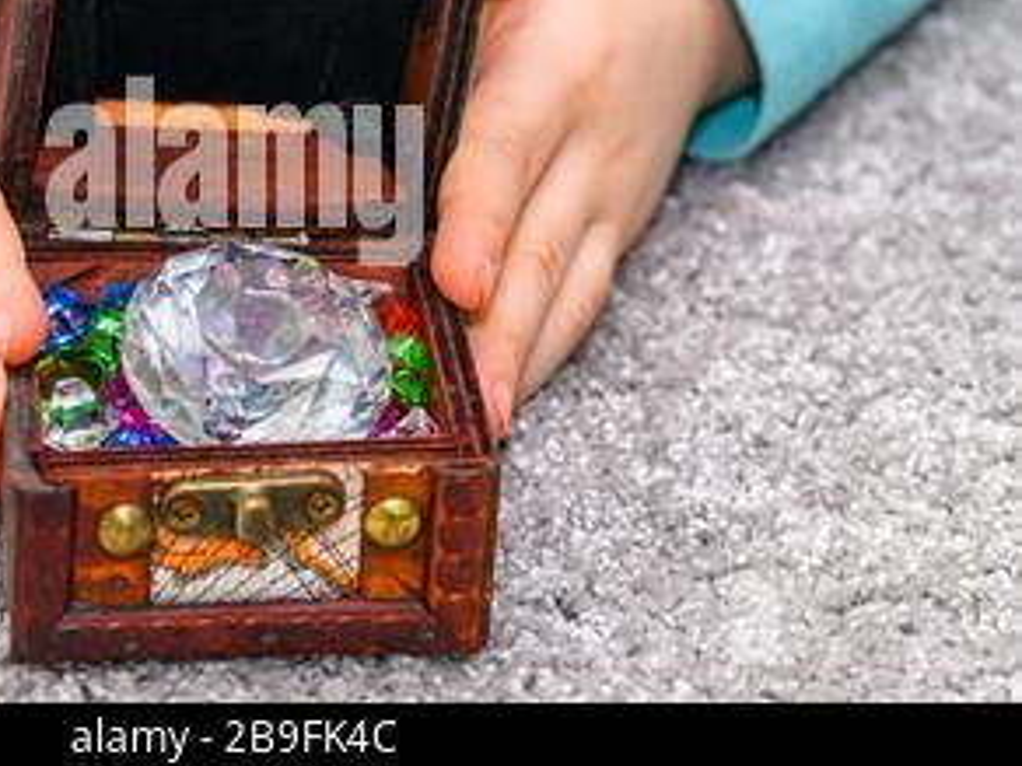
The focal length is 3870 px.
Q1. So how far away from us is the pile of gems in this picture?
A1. 70.5 cm

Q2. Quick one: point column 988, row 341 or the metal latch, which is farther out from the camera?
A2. Point column 988, row 341

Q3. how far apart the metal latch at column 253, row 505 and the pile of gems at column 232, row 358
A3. 4.4 cm

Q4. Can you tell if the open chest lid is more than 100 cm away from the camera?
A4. No

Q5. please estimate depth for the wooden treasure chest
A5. 74.1 cm

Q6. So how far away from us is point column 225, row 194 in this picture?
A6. 74.5 cm

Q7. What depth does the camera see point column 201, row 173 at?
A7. 74.4 cm

